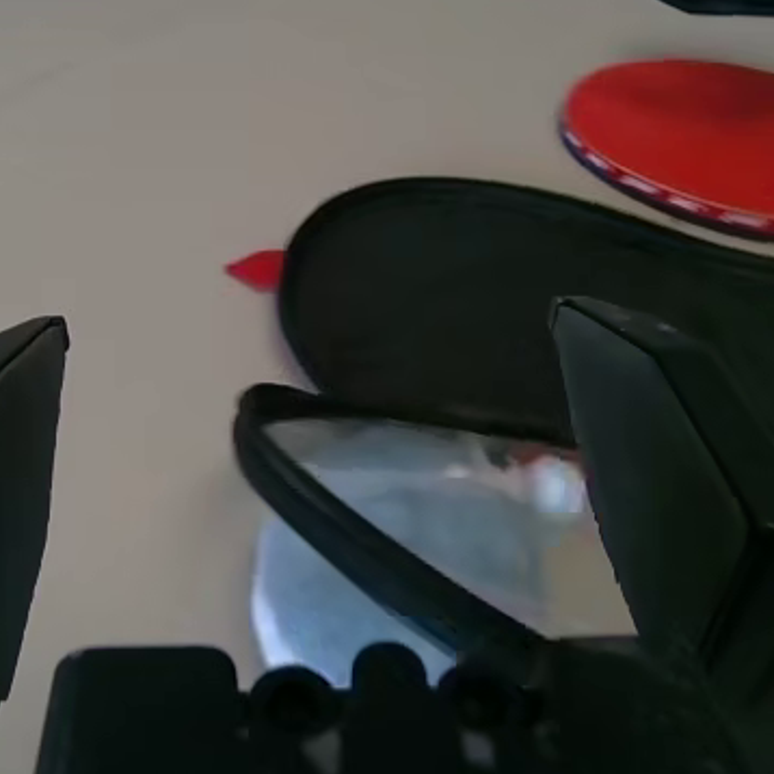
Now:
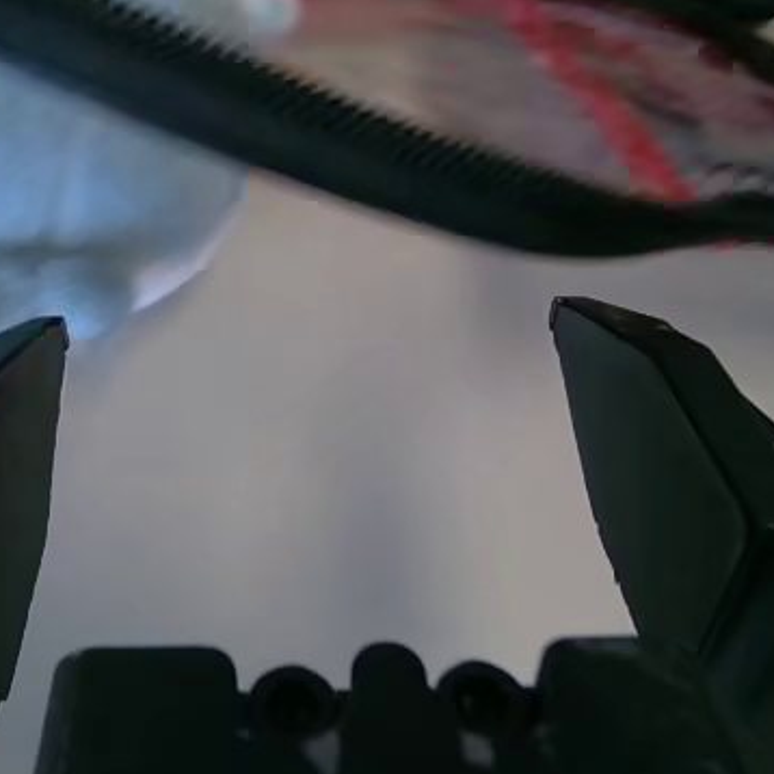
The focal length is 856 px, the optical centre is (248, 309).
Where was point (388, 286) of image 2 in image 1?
hidden
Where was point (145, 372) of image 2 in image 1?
out of view
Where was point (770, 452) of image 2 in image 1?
on the gripper
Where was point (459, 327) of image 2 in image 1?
out of view
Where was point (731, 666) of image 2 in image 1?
on the gripper
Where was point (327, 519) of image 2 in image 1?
out of view
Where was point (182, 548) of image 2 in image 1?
out of view
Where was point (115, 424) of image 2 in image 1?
out of view
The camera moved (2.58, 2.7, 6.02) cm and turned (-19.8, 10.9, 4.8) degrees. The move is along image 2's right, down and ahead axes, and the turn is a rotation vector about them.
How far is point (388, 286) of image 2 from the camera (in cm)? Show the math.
Match in image 1: hidden, so can't triangulate
Depth by eye ≈ 21.1 cm
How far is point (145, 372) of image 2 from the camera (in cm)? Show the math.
Match in image 1: out of view, so can't triangulate
Depth by eye ≈ 19.3 cm
